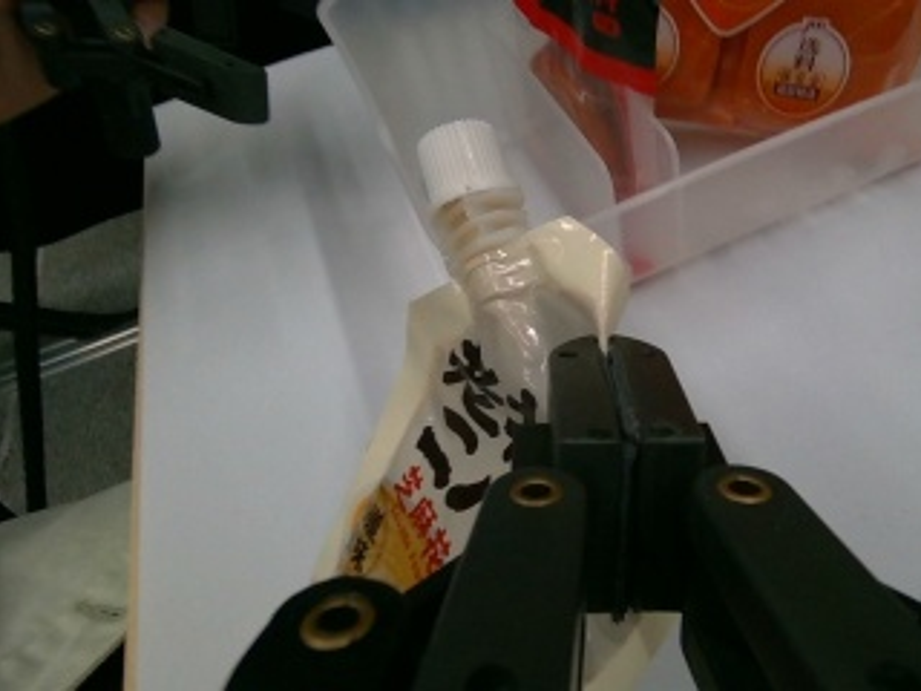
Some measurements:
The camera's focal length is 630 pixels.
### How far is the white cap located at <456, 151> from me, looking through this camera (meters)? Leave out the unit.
0.153

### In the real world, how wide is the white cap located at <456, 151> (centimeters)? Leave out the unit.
2.1

